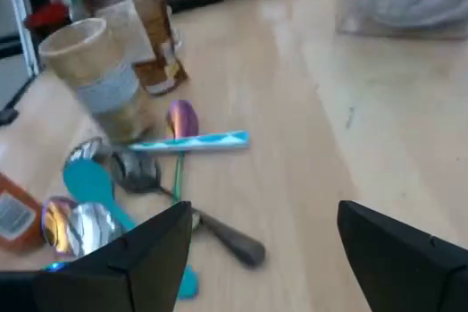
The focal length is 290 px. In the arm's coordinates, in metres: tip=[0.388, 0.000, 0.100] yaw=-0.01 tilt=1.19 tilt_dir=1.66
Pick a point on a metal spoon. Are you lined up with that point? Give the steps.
Metal spoon: at (240, 245)
Spot straight below the gripper: (290, 303)
Offset right in the picture ~ -0.028 m
Offset up in the picture ~ 0.038 m
Picture right, in the arm's axes = (cos(yaw), sin(yaw)) = (cos(-0.01), sin(-0.01)) = (1.000, -0.010)
Picture up, in the arm's axes = (-sin(yaw), cos(yaw)) = (0.010, 1.000)
Move = offset right * picture right + offset up * picture up = -0.028 * (1.000, -0.010) + 0.038 * (0.010, 1.000) = (-0.028, 0.038) m
Target = tip + move = (0.388, 0.000) + (-0.028, 0.038) = (0.360, 0.038) m
Length of the move = sqrt((-0.028)**2 + 0.038**2) = 0.047 m
Lined up (within 0.02 m)? 0.047 >= 0.02, so no
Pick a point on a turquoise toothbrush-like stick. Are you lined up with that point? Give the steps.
Turquoise toothbrush-like stick: at (188, 141)
Spot straight below the gripper: (290, 303)
Offset right in the picture ~ -0.074 m
Offset up in the picture ~ 0.143 m
Picture right, in the arm's axes = (cos(yaw), sin(yaw)) = (cos(-0.01), sin(-0.01)) = (1.000, -0.010)
Picture up, in the arm's axes = (-sin(yaw), cos(yaw)) = (0.010, 1.000)
Move = offset right * picture right + offset up * picture up = -0.074 * (1.000, -0.010) + 0.143 * (0.010, 1.000) = (-0.073, 0.144) m
Target = tip + move = (0.388, 0.000) + (-0.073, 0.144) = (0.315, 0.144) m
Length of the move = sqrt((-0.073)**2 + 0.144**2) = 0.161 m
Lined up (within 0.02 m)? 0.161 >= 0.02, so no
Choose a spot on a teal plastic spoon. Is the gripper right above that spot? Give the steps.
Teal plastic spoon: at (90, 182)
Spot straight below the gripper: (290, 303)
Offset right in the picture ~ -0.163 m
Offset up in the picture ~ 0.109 m
Picture right, in the arm's axes = (cos(yaw), sin(yaw)) = (cos(-0.01), sin(-0.01)) = (1.000, -0.010)
Picture up, in the arm's axes = (-sin(yaw), cos(yaw)) = (0.010, 1.000)
Move = offset right * picture right + offset up * picture up = -0.163 * (1.000, -0.010) + 0.109 * (0.010, 1.000) = (-0.162, 0.111) m
Target = tip + move = (0.388, 0.000) + (-0.162, 0.111) = (0.226, 0.111) m
Length of the move = sqrt((-0.162)**2 + 0.111**2) = 0.196 m
Lined up (within 0.02 m)? 0.196 >= 0.02, so no
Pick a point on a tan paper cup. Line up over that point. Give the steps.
Tan paper cup: at (96, 66)
Spot straight below the gripper: (290, 303)
Offset right in the picture ~ -0.124 m
Offset up in the picture ~ 0.153 m
Picture right, in the arm's axes = (cos(yaw), sin(yaw)) = (cos(-0.01), sin(-0.01)) = (1.000, -0.010)
Picture up, in the arm's axes = (-sin(yaw), cos(yaw)) = (0.010, 1.000)
Move = offset right * picture right + offset up * picture up = -0.124 * (1.000, -0.010) + 0.153 * (0.010, 1.000) = (-0.122, 0.154) m
Target = tip + move = (0.388, 0.000) + (-0.122, 0.154) = (0.266, 0.154) m
Length of the move = sqrt((-0.122)**2 + 0.154**2) = 0.196 m
Lined up to begin with (within 0.02 m)? 0.196 >= 0.02, so no
